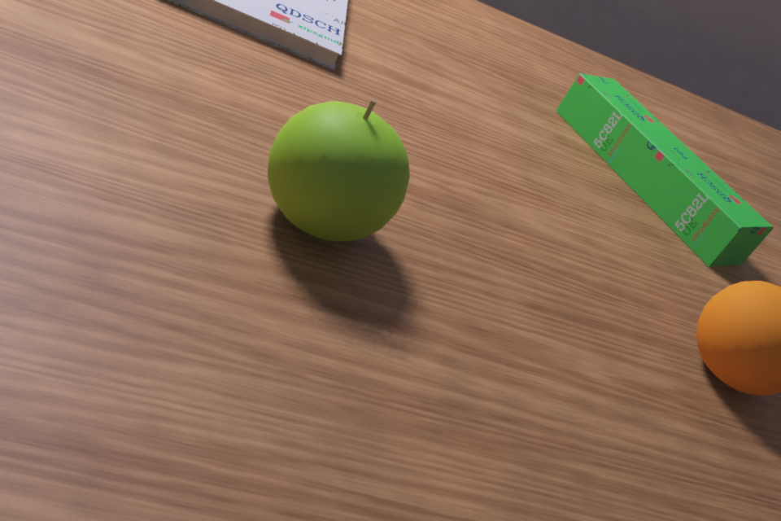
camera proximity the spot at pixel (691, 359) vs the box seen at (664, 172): spot at pixel (691, 359)
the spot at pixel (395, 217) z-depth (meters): 0.490
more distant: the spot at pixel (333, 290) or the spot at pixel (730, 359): spot at pixel (730, 359)
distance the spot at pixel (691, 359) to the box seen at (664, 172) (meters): 0.179
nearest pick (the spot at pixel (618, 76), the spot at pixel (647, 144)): spot at pixel (647, 144)
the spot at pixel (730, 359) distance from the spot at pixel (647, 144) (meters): 0.222
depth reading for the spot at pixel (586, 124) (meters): 0.696
